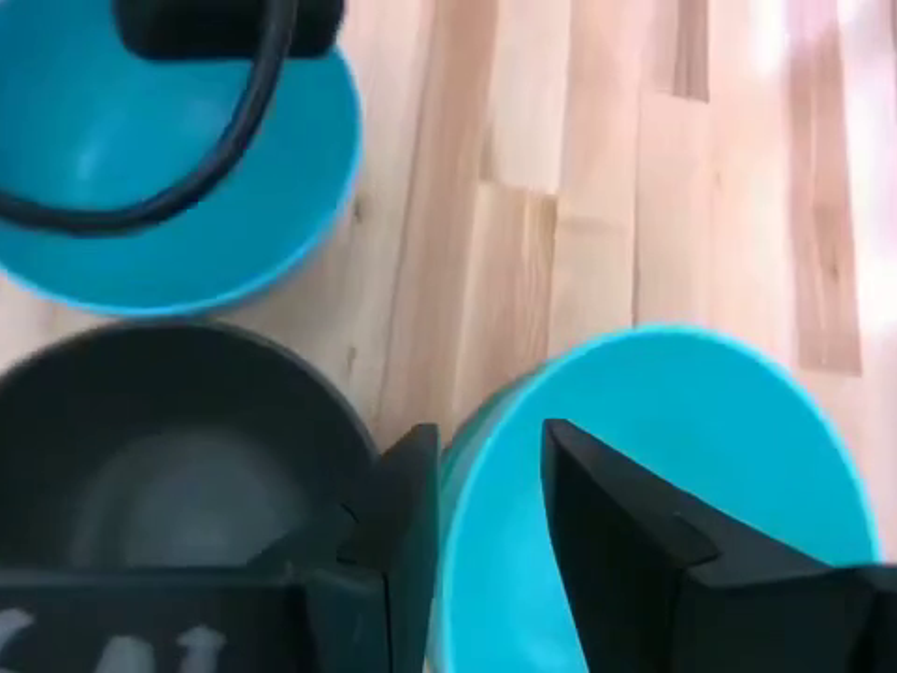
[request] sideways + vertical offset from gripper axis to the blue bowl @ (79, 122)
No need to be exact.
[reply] 166 millimeters to the left, then 57 millimeters up
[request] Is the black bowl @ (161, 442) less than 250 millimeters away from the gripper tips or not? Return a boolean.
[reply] true
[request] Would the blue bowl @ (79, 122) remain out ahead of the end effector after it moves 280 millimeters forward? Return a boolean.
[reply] false
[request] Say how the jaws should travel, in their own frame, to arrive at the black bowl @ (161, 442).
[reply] 118 millimeters to the left, then 63 millimeters down, then 115 millimeters forward
